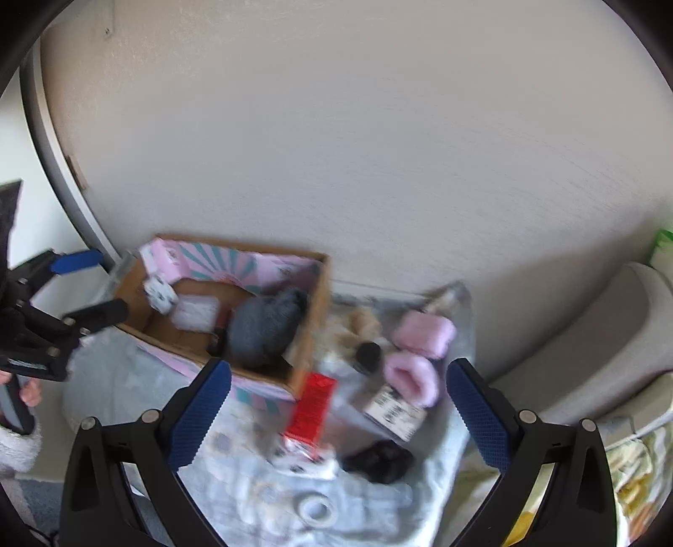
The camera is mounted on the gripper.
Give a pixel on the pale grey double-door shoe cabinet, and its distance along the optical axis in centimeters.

Not visible

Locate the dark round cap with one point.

(369, 354)

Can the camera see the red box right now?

Yes

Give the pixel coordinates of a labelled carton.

(396, 410)

